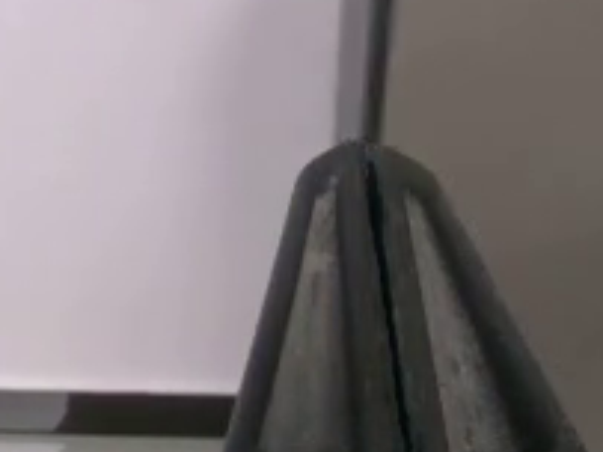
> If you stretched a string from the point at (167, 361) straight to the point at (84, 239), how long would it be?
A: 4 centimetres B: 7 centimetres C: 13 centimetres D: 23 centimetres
C
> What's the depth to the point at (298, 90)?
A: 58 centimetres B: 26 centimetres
A
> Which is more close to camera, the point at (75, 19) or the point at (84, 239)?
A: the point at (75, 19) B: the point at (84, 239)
A
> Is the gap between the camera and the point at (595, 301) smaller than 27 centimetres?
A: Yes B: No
B
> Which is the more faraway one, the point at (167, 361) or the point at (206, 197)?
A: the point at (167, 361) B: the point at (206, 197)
A
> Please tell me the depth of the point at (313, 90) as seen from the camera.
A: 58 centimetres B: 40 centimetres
A
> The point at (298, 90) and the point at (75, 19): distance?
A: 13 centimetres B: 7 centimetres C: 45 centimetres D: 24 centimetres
A
